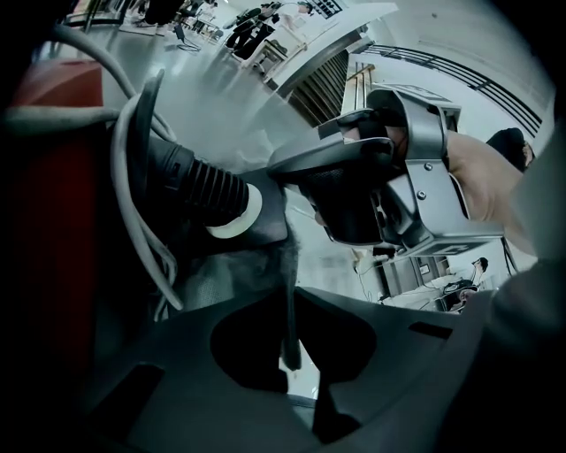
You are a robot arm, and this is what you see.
Relative to the spot at pixel (309, 105), the spot at pixel (347, 108) is further back by 0.50 metres.
The spot at pixel (347, 108) lies at a distance from the spot at pixel (309, 105) of about 1.21 metres.
